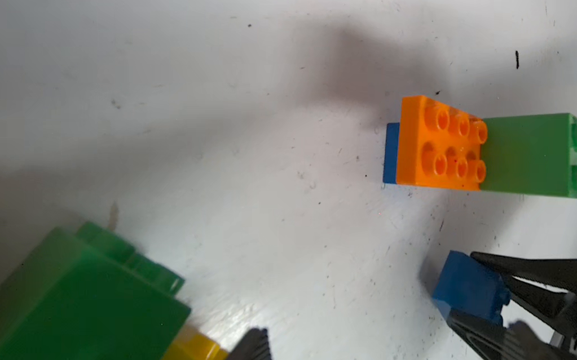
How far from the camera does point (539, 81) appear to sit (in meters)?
0.352

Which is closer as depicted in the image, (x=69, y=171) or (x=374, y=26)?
(x=69, y=171)

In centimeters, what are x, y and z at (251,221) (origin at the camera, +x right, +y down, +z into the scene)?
(-1.2, 1.4, 16.1)

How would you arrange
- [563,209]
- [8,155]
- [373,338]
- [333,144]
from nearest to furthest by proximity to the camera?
[8,155] < [333,144] < [373,338] < [563,209]

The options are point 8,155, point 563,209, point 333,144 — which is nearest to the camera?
point 8,155

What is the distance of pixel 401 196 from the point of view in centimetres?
21.5

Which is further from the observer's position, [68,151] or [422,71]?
[422,71]

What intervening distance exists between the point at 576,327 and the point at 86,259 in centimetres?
22.1

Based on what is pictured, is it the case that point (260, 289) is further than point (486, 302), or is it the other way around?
point (486, 302)

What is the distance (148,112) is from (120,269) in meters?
0.051

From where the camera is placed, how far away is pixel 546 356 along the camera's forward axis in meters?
0.073

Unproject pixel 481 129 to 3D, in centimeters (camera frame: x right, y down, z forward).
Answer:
(8.3, -2.0, 15.0)

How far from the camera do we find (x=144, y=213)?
138mm

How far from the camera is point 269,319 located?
0.169 m

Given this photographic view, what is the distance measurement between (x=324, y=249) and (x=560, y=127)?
0.114m

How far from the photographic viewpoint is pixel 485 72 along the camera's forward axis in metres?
0.276

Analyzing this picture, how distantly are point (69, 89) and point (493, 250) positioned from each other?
0.293m

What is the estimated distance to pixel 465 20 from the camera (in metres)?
0.253

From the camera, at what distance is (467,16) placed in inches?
9.99

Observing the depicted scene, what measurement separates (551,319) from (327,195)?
145 mm

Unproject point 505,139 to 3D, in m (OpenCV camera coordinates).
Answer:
(0.092, -0.015, 0.146)

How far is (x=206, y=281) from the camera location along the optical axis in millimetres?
152
